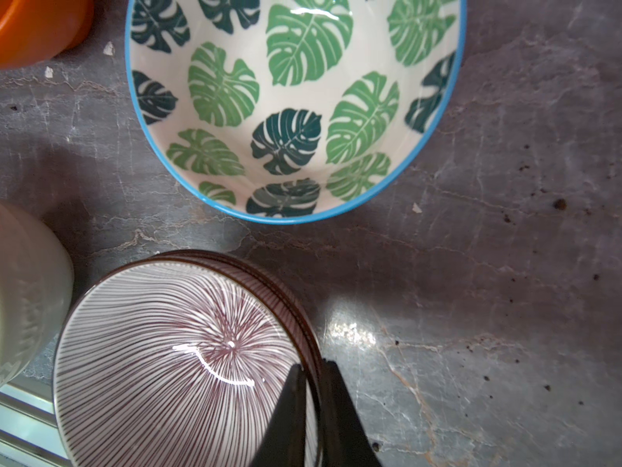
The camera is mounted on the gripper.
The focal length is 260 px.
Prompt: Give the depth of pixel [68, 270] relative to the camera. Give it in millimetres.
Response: 173

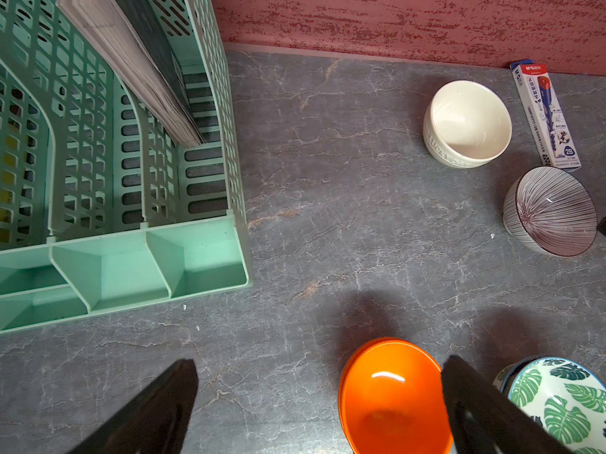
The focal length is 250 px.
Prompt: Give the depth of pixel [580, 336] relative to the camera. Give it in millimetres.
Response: 328

